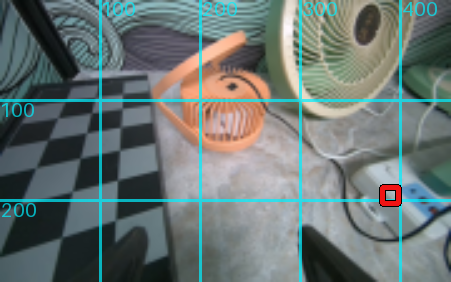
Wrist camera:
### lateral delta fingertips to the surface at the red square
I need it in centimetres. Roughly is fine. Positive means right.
+18

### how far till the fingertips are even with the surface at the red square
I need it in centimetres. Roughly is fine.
6

